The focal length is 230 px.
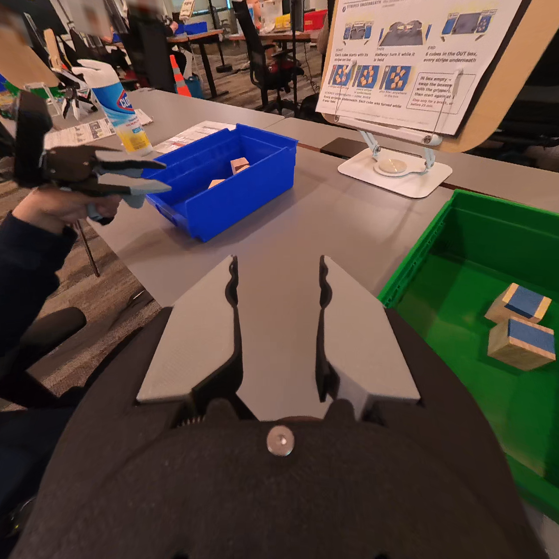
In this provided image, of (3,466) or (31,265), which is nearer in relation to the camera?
(3,466)

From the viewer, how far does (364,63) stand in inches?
16.82

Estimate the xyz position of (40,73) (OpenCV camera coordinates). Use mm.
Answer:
(-1246, -1071, 1220)

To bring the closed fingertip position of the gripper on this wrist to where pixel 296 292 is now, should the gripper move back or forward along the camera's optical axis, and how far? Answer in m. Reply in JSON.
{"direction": "forward", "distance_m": 0.222}

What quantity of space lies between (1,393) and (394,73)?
36.32 inches

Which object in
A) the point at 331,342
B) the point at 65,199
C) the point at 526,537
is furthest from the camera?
the point at 65,199

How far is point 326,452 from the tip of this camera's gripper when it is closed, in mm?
116

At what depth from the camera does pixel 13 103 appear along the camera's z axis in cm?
26.9

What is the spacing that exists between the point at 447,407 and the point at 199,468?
0.198 feet

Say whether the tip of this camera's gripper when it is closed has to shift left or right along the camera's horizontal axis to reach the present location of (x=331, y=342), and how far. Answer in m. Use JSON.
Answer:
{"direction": "right", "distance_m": 0.017}

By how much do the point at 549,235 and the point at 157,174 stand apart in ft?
2.223

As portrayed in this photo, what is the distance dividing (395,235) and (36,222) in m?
0.582

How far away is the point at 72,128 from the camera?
106.7 centimetres

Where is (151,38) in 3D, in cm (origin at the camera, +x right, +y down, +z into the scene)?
(-99.8, -187.2, 182.4)

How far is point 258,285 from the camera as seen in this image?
1.278 feet

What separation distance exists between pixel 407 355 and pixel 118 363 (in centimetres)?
8.8

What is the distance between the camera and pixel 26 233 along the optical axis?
1.140ft

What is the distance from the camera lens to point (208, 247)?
0.462 meters

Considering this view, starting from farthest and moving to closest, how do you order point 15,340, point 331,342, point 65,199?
point 15,340, point 65,199, point 331,342

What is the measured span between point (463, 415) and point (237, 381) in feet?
0.205

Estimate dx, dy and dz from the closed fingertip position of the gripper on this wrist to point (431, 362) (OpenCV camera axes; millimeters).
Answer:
(47, 40, -81)

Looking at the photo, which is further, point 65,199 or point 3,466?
point 65,199

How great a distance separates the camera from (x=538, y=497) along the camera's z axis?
174 mm

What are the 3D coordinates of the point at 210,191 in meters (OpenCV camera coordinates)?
(-0.120, -0.153, 0.407)

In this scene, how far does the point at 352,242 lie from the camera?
43.1 cm

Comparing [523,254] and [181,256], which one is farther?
[181,256]

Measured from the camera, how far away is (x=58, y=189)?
1.140 feet
